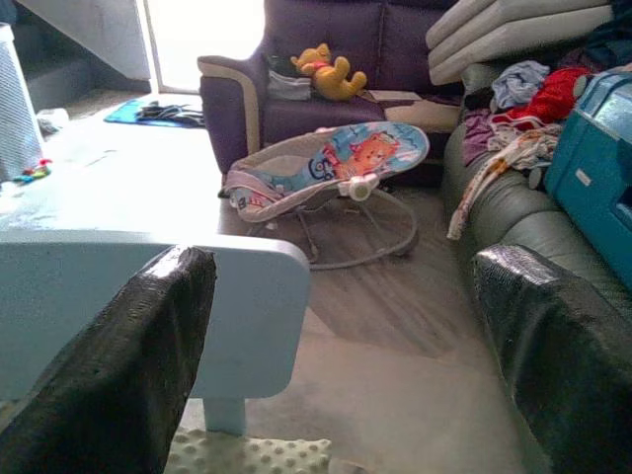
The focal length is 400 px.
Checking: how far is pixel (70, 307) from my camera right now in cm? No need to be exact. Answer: ~40 centimeters.
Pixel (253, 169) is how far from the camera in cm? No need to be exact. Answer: ~142 centimeters.
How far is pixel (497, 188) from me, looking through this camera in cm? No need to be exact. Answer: ~101 centimeters.
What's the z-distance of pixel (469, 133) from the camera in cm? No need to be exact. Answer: ~121 centimeters.
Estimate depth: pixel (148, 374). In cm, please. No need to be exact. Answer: ~6 centimeters.
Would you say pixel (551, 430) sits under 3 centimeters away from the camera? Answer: No.
